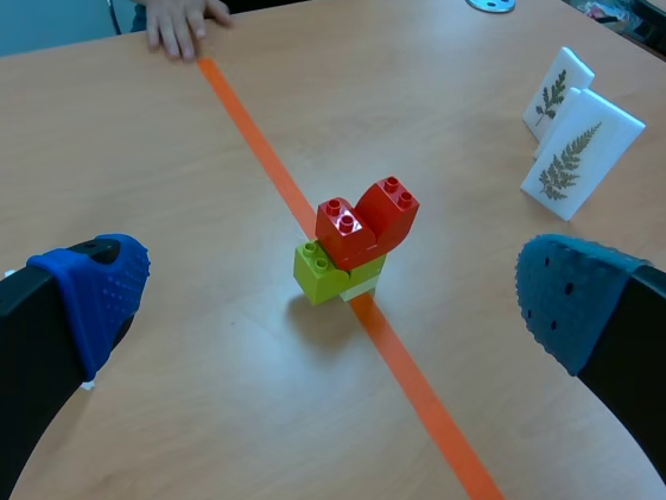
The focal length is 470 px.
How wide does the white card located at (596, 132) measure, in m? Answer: 0.055
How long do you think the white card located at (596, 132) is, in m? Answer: 0.105
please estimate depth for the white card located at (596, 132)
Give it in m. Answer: 0.391
